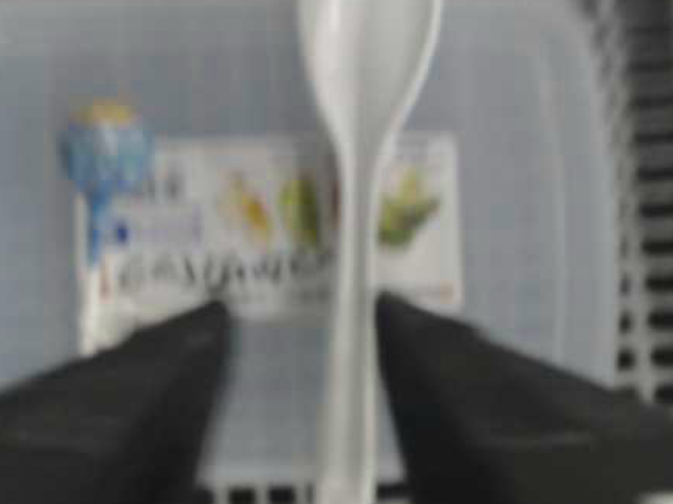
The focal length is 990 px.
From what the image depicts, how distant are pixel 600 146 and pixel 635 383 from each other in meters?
0.113

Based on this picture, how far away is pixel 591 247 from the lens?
305mm

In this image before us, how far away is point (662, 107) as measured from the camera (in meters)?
0.395

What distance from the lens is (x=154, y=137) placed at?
30.5 centimetres

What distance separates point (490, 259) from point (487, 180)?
0.082 feet

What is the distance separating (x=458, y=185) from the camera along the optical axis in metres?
0.308

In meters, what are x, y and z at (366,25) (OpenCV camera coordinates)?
(0.009, -0.068, 0.299)

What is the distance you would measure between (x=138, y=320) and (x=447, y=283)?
0.094 meters

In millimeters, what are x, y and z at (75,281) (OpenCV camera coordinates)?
(-78, 9, 294)

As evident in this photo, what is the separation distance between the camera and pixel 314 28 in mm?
296

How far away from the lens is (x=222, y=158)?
30.3 centimetres

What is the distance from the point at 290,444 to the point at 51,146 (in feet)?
0.385

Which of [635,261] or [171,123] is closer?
[171,123]

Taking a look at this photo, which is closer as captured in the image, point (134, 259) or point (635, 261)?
point (134, 259)

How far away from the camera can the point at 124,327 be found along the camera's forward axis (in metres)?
0.289

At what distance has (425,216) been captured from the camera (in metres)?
0.304

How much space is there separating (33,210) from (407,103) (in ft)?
0.384

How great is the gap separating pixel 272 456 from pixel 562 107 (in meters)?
0.142

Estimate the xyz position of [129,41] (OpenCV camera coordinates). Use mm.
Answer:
(-65, -67, 313)

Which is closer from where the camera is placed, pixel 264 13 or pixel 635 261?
pixel 264 13

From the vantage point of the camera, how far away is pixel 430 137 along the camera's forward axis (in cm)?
31.0
